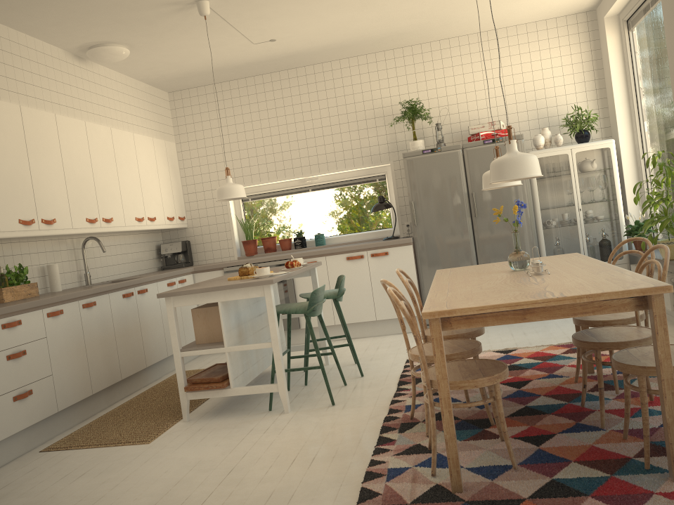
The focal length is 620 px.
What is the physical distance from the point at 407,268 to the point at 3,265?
3.47m

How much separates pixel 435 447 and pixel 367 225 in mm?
4318

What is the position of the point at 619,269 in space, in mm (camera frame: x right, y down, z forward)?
(1290, 77, 2843)

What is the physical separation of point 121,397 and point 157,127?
2984mm

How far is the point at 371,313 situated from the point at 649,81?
10.7ft

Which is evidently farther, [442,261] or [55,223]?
[442,261]

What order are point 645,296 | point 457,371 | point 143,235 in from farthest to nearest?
1. point 143,235
2. point 457,371
3. point 645,296

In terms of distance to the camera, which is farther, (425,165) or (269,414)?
(425,165)

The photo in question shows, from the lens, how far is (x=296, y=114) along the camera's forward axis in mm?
6739

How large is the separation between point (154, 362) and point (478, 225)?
10.6 ft

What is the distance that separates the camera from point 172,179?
22.4 feet

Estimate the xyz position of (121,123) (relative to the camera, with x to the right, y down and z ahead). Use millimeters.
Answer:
(-2044, -1222, 5922)

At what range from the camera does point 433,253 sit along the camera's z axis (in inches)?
238

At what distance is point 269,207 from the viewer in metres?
7.05

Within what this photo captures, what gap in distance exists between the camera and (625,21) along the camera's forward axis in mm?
5759

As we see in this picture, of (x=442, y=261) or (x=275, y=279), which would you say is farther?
(x=442, y=261)

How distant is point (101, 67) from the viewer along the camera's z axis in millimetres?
5691

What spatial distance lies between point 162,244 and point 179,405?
2.78m

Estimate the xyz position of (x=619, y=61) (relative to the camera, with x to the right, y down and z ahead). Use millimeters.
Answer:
(2670, -1806, 5872)

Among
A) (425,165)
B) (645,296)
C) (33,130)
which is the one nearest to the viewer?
(645,296)

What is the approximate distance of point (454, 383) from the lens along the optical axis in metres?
2.61

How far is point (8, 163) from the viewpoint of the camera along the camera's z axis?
4.32m

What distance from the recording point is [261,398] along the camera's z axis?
4438mm
